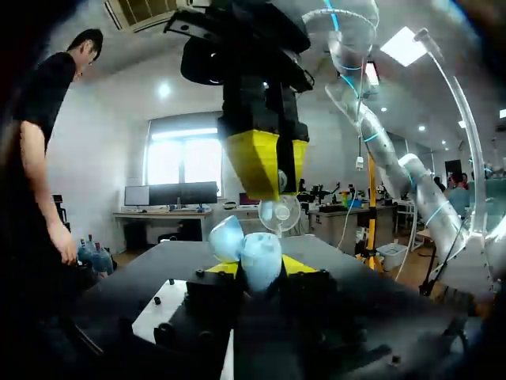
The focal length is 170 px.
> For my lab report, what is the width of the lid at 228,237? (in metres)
0.023 metres.
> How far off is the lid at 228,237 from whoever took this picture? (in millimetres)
101 millimetres.
